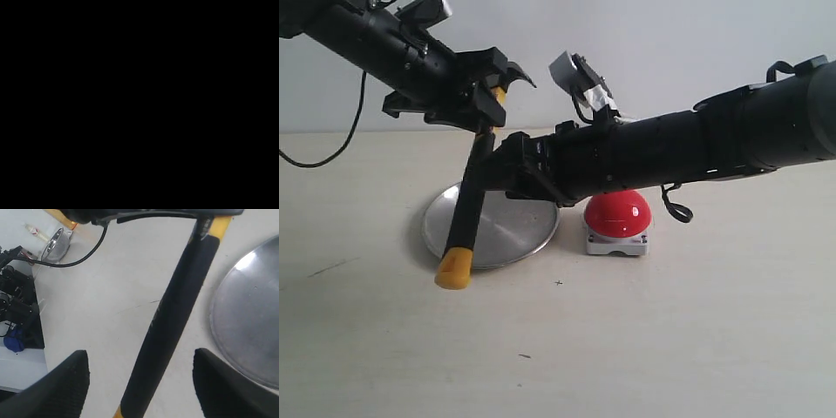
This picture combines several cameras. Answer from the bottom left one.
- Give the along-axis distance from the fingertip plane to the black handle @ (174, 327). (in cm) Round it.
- 1 cm
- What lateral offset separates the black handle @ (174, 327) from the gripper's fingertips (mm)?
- 19 mm right
